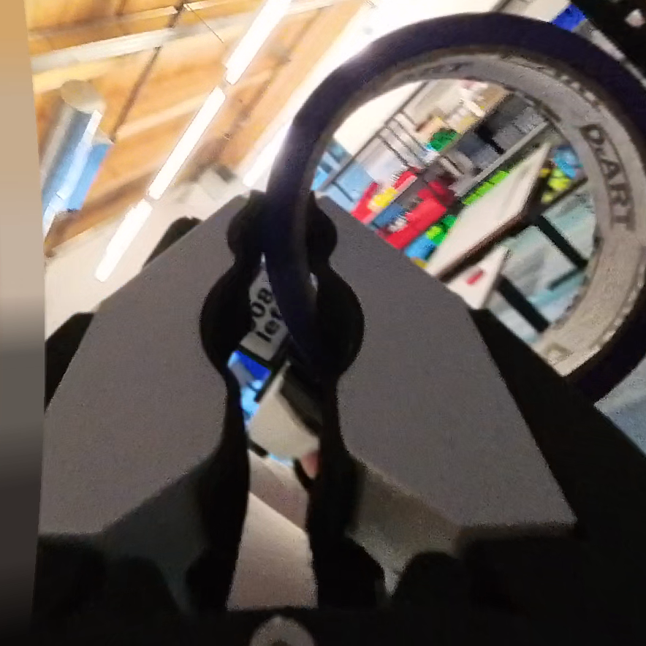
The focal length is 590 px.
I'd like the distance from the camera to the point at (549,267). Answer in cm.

454.2 cm

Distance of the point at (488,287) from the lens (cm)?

237.6 cm

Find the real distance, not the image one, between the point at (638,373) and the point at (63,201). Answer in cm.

337.7 cm

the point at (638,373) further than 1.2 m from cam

yes

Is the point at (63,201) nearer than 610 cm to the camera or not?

yes

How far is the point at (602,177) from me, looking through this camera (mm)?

146 mm

